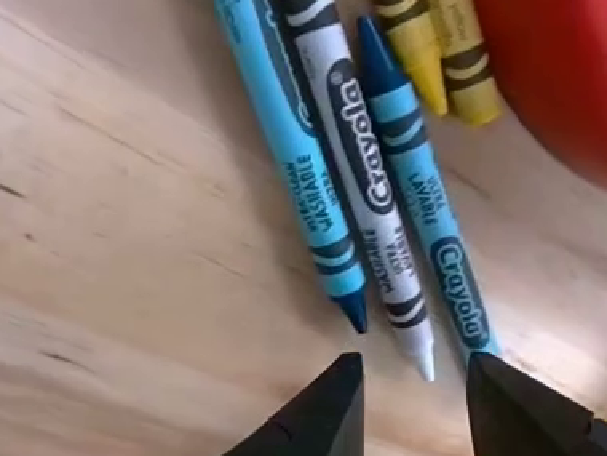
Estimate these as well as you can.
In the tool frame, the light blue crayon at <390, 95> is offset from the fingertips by 1 centimeter left, 5 centimeters up and 1 centimeter forward.
